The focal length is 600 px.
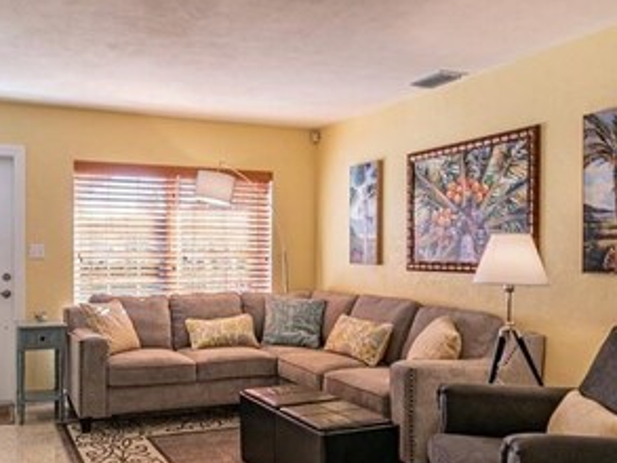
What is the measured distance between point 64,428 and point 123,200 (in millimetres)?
1881

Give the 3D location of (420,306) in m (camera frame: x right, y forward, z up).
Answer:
(0.73, 4.23, -0.52)

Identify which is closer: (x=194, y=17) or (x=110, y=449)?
(x=194, y=17)

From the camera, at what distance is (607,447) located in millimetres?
2023

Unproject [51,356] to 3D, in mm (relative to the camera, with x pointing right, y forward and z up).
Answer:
(-2032, 4398, -989)

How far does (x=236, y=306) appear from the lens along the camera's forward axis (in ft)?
16.0

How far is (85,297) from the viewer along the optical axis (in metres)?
4.61

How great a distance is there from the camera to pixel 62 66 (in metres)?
3.49

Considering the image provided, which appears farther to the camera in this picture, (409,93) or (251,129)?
(251,129)

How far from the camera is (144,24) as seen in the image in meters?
2.91

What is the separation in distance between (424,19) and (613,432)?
1.97m

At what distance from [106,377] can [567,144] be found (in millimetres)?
3059

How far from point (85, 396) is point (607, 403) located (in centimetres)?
290

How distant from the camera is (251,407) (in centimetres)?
328

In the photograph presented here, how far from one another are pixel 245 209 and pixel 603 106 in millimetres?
2930

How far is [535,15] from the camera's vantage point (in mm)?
3089

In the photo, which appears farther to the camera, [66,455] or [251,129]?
[251,129]

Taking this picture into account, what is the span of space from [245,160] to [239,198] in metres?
0.35

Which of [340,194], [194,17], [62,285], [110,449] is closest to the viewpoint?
[194,17]

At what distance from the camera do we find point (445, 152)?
14.0 ft

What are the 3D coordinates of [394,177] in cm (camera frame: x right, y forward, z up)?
(62, 474, 40)

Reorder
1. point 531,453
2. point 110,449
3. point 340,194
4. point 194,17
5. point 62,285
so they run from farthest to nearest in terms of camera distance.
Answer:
point 340,194
point 62,285
point 110,449
point 194,17
point 531,453

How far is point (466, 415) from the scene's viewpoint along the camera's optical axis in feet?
8.58
